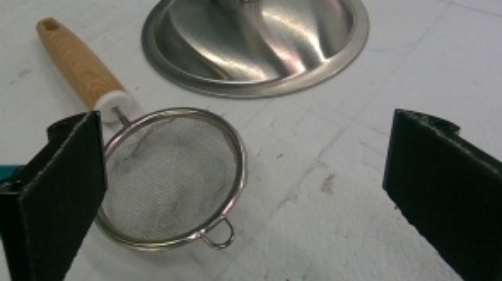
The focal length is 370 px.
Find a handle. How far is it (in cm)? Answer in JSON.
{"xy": [96, 87], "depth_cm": 19.0}
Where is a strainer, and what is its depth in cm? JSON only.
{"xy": [175, 150], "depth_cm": 18.1}
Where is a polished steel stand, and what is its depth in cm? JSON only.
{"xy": [255, 31], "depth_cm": 22.2}
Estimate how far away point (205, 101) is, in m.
0.201
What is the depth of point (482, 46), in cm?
20.0
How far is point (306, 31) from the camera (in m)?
0.217
